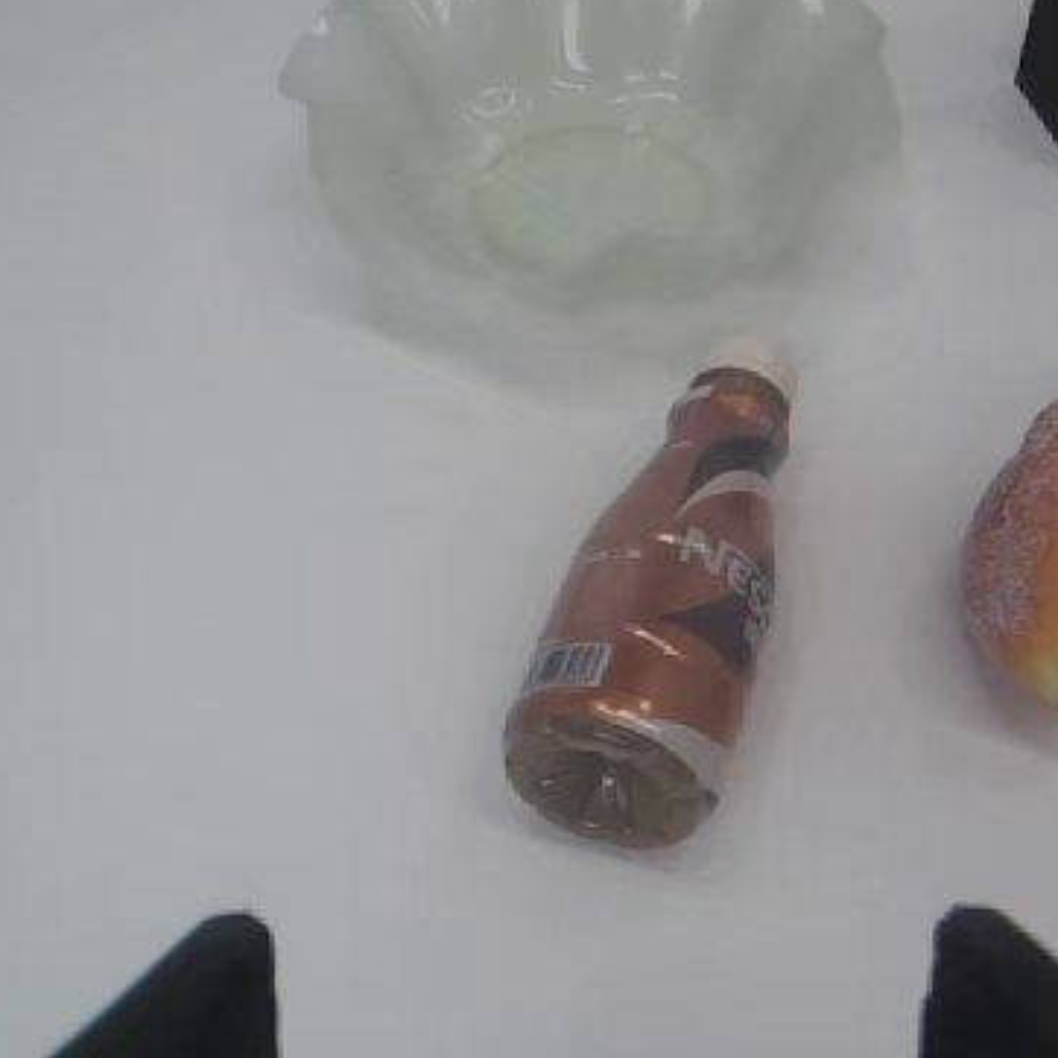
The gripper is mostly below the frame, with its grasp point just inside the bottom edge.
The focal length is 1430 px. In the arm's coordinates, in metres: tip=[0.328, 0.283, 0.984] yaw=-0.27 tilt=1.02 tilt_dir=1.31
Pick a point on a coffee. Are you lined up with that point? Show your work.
Coffee: pixel (659, 641)
Spot straight below the gripper: below the image
Gap right in the image ≈ 0.017 m
Gap up in the image ≈ 0.164 m
Image right, in the arm's axes = (cos(yaw), sin(yaw)) = (cos(-0.27), sin(-0.27)) = (0.964, -0.267)
Image up, in the arm's axes = (-sin(yaw), cos(yaw)) = (0.267, 0.964)
Move = gap right × image right + gap up × image up = 0.017 × (0.964, -0.267) + 0.164 × (0.267, 0.964) = (0.060, 0.154) m
Goal = tip + move = (0.328, 0.283) + (0.060, 0.154) = (0.388, 0.437) m
Distance to move = √(0.060² + 0.154²) = 0.165 m
Lined up (within 0.02 m)? 0.165 ≥ 0.02, so no
